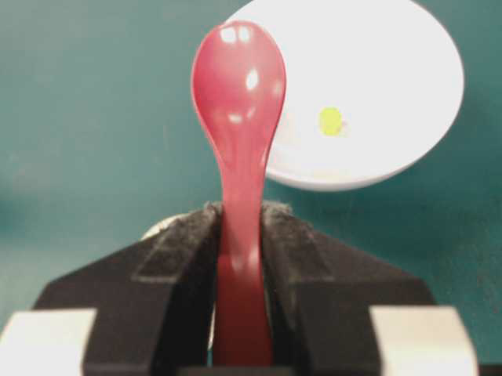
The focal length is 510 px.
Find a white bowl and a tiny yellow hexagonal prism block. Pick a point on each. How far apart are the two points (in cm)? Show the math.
White bowl: at (392, 47), depth ~ 33.7 cm
Tiny yellow hexagonal prism block: at (329, 121), depth ~ 33.6 cm
Offset across the image ~ 6.4 cm
Depth offset = 33.7 - 33.6 = 0.1 cm
Straight-line distance = sqrt(offset across the image**2 + depth offset**2) = sqrt(6.4**2 + 0.1**2) = 6.4 cm
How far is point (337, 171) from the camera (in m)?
0.32
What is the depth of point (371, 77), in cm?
35.0
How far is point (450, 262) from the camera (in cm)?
30.9
